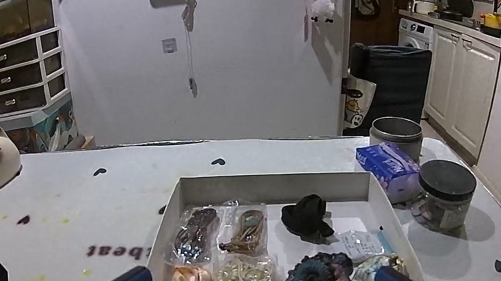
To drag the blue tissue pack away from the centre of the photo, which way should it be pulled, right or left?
Right
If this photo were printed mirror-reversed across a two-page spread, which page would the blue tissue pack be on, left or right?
Left
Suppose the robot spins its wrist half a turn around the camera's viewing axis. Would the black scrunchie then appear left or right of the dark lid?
Right
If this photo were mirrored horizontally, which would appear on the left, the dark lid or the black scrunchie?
The dark lid
